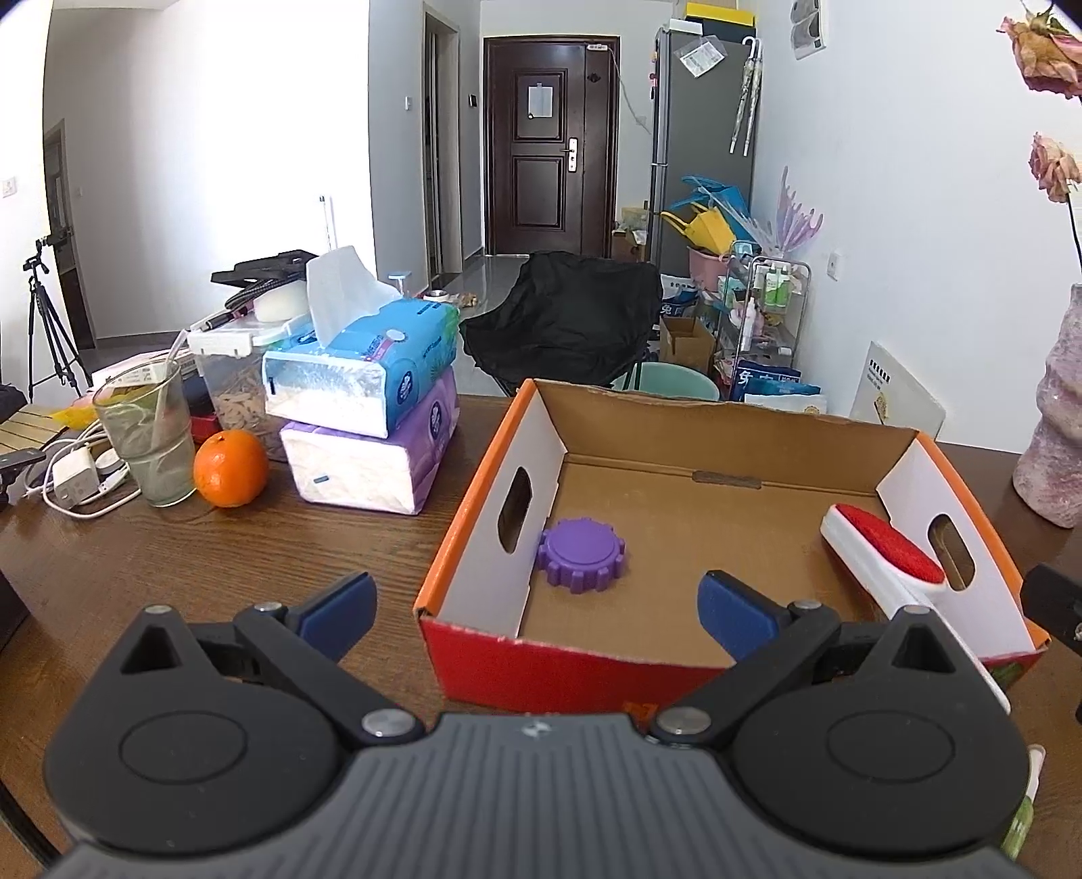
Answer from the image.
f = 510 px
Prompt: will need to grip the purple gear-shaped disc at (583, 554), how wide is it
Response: 5.3 cm

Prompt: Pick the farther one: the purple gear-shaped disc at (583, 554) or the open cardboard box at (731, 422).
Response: the open cardboard box

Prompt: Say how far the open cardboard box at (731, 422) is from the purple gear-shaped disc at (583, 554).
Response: 15.4 cm

